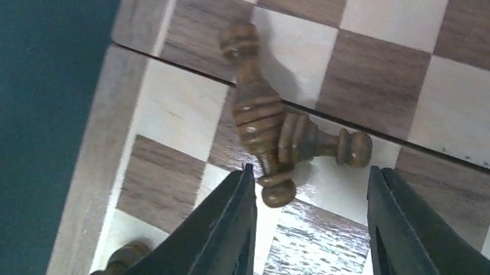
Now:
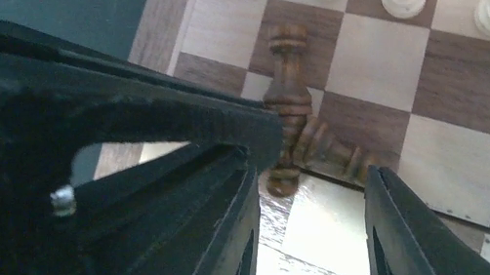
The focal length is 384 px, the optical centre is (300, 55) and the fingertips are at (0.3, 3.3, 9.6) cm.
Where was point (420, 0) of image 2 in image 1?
out of view
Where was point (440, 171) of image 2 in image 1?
[460, 116]
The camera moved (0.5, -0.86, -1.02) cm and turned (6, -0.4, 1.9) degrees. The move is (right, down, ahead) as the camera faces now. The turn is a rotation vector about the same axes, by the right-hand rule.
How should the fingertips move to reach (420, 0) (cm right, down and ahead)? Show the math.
Match in image 1: out of view, so can't triangulate
Estimated depth ≈ 12.5 cm
Right of the camera = (x - centre x) · depth / focal length = (420 - 300) · 12.5 / 384 = 3.9 cm
Down from the camera = (y - centre y) · depth / focal length = (0 - 55) · 12.5 / 384 = -1.8 cm
Offset = (right, down, depth) - fingertips = (3.9, -1.8, 12.5) - (0.3, 3.3, 9.6) = (3.6, -5.1, 2.9) cm
Is that point where the fingertips would close? no
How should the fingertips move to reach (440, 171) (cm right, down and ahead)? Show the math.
Match in image 1: (460, 116)
Lens distortion: small
With the camera's turn undone = (460, 116) rotated by (-6, 0.4, -1.9) degrees = (469, 153)
Shift in x = 469 - 440 = 29 px
Pixels from centre = 469 - 300 = 169 px
Depth = (focal length · move right - pixels from centre · move ahead) / shift = (384 · 0.5 - 169 · (-1.02)) / 29 = (192 - (-172.38)) / 29 = 364.38 / 29 = 12.6 cm
Right of the camera = (x - centre x) · depth / focal length = (440 - 300) · 12.6 / 384 = 4.6 cm
Down from the camera = (y - centre y) · depth / focal length = (171 - 55) · 12.6 / 384 = 3.8 cm
Offset = (right, down, depth) - fingertips = (4.6, 3.8, 12.6) - (0.3, 3.3, 9.6) = (4.3, 0.5, 3.0) cm
Is that point where the fingertips would close? no
